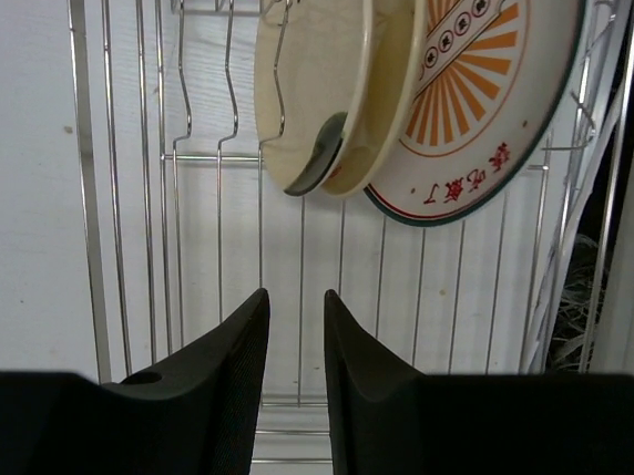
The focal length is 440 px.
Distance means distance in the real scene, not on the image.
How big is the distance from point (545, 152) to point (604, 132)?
4.9 centimetres

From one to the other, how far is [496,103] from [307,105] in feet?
0.335

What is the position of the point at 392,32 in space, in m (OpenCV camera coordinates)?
(0.032, -0.087, 0.187)

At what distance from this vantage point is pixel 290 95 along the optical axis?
27.2cm

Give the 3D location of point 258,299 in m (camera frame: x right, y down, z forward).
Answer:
(-0.018, 0.019, 0.131)

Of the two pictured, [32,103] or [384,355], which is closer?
[384,355]

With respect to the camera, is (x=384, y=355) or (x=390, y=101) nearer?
(x=384, y=355)

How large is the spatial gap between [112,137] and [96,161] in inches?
0.86

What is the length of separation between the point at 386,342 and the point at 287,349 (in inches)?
3.27

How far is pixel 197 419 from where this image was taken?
0.063 m

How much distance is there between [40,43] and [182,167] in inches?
5.19

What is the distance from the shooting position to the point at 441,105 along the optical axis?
9.43 inches

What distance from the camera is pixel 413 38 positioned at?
0.594 ft

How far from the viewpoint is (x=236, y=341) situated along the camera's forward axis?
0.095 m

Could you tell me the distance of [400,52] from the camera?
187 mm

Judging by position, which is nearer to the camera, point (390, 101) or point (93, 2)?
point (390, 101)

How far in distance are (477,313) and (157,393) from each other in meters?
0.340

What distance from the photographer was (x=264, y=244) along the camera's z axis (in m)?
0.345

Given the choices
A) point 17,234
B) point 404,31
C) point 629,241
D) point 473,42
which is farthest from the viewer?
point 629,241

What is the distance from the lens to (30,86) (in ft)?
1.049

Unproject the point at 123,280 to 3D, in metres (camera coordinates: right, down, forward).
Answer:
(-0.155, 0.035, 0.346)

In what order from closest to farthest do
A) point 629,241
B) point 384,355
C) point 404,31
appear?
point 384,355 → point 404,31 → point 629,241

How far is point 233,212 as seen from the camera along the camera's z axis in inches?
13.38
